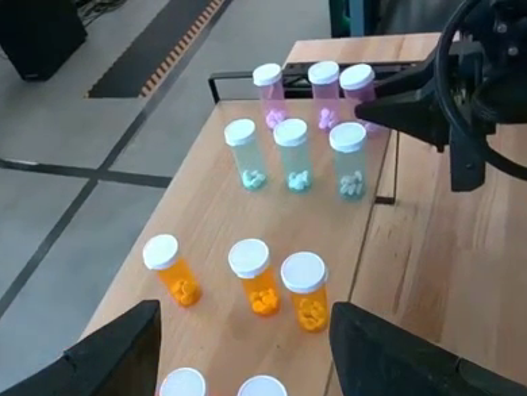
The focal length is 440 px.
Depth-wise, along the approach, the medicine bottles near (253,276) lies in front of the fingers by 16.2 cm.
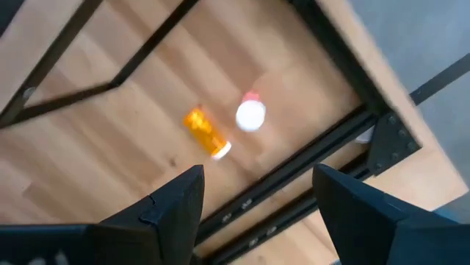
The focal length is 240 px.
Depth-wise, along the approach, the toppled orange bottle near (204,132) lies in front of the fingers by 17.2 cm.
